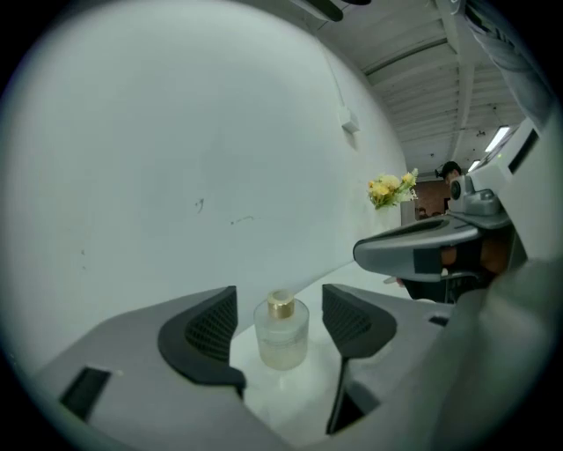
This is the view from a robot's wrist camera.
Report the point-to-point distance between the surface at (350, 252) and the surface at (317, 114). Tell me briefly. ~48.3 centimeters
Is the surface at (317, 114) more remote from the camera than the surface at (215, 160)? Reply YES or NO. YES
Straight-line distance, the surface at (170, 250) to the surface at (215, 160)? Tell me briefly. About 17.0 centimeters, straight-line.
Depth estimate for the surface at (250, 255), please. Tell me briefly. That's 24.9 centimeters.
